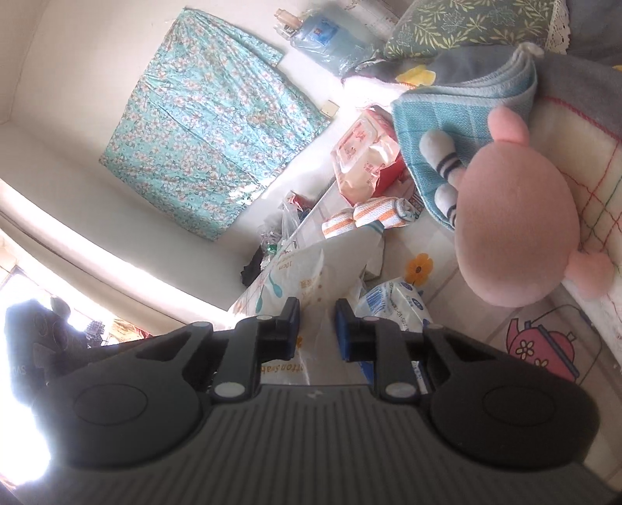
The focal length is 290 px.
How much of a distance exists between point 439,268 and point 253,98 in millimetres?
1599

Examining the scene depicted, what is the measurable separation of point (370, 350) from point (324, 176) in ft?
5.796

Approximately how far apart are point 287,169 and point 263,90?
1.689 ft

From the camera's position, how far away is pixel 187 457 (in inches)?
1.44

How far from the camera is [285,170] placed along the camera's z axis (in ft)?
5.763

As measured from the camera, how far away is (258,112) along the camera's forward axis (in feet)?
5.104

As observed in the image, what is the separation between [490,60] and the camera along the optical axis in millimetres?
194

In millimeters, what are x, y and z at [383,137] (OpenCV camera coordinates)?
(94, -147, 379)

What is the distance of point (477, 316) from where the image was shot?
199 mm

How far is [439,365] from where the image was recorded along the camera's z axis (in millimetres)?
69

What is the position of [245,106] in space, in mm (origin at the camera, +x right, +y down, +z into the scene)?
(-409, -799, 1532)

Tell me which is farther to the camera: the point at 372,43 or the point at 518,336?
the point at 372,43

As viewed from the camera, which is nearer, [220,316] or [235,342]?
[235,342]

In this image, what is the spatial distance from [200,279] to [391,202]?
185.2 centimetres

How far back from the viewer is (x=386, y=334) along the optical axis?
0.085 metres

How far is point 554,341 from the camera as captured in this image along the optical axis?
134mm

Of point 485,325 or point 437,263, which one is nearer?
point 485,325

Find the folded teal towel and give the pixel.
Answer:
[458,112]
